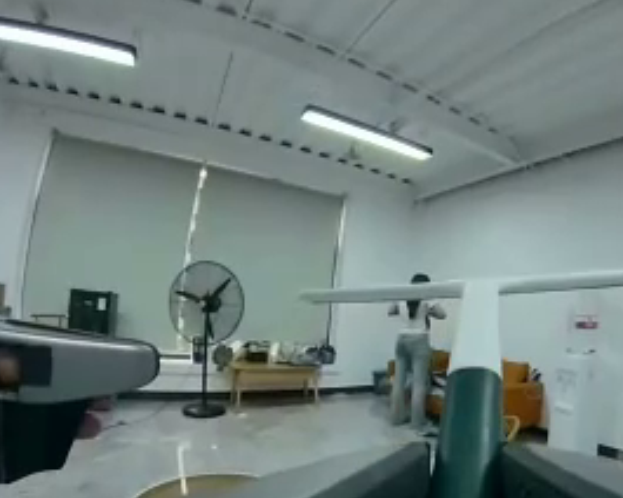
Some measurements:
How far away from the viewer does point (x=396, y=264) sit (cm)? 471.1 cm
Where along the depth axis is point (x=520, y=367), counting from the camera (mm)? 2572 mm
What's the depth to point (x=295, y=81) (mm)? 2955 mm
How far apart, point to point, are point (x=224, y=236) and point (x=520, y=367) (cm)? 341.3 cm
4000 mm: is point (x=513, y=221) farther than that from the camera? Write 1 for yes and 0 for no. 0
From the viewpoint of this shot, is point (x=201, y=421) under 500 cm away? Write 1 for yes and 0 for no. 1
